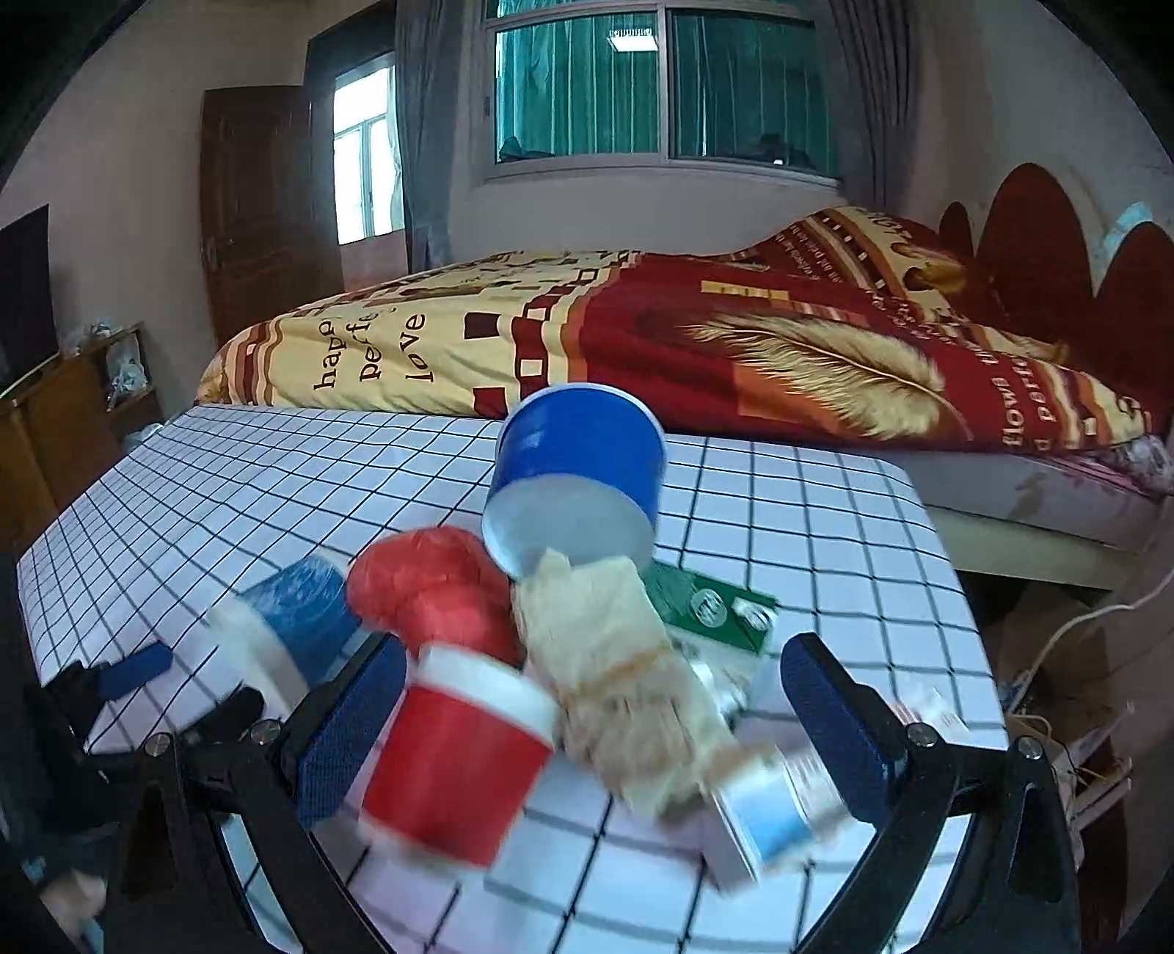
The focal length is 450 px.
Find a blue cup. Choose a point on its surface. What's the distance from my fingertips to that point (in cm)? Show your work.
Where the fingertips would meet: at (596, 629), depth ≈ 12.9 cm
Blue cup: at (580, 452), depth ≈ 16.5 cm
Ahead = object depth - fingertip depth = 16.5 - 12.9 = 3.6 cm
Right of the fingertips ≈ -0.5 cm
Down from the fingertips ≈ -5.6 cm
Total distance = √(ahead² + right² + down²) = √(3.6² + (-0.5)² + (-5.6)²) = 6.7 cm
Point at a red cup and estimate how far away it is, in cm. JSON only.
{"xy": [470, 740], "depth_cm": 13.5}
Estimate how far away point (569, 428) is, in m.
0.17
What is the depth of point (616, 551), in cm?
17.5
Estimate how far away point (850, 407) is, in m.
0.40
